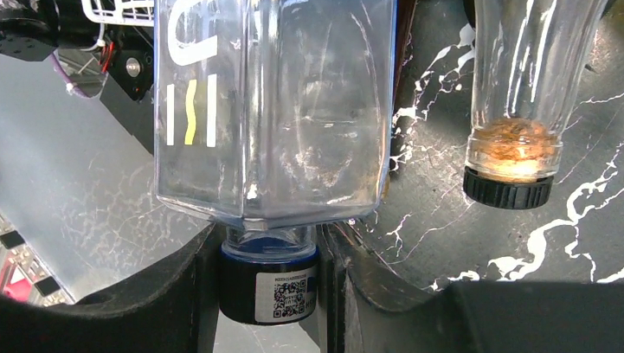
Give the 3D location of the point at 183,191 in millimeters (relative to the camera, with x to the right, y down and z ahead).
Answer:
(-39, 5, 111)

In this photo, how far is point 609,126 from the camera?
24.9 centimetres

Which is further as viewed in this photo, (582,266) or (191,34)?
(582,266)

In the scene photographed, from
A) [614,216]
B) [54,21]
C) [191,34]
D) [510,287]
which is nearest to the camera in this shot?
[510,287]

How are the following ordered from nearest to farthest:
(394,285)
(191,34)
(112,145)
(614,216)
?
1. (394,285)
2. (191,34)
3. (614,216)
4. (112,145)

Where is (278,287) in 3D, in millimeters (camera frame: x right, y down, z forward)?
(-10, 33, 112)

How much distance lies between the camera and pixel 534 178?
0.130 meters

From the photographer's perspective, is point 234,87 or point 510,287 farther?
point 234,87

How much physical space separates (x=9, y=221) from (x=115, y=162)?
347 mm

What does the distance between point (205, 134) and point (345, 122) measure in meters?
0.039

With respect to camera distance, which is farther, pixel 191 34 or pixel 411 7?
pixel 411 7

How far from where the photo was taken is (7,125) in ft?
1.809

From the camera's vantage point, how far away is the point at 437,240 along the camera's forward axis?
0.316m

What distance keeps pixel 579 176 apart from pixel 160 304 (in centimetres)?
28.7

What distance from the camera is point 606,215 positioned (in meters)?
0.262

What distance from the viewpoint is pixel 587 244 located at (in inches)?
10.68

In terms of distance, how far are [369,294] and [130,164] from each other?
44.7 centimetres

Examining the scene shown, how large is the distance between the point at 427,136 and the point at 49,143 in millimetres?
516

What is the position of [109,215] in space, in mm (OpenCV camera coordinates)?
(-280, 53, 500)

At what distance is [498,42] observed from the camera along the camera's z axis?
0.131m

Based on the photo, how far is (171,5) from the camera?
11.2 cm

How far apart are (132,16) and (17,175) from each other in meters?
0.506

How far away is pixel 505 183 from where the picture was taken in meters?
0.132
